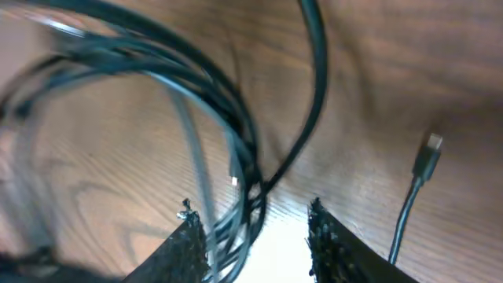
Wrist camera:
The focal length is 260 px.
* **the loose plug at (426, 153) lateral position vs fingertips:** Right: 11.6 cm.
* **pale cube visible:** No.
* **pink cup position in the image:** Not visible.
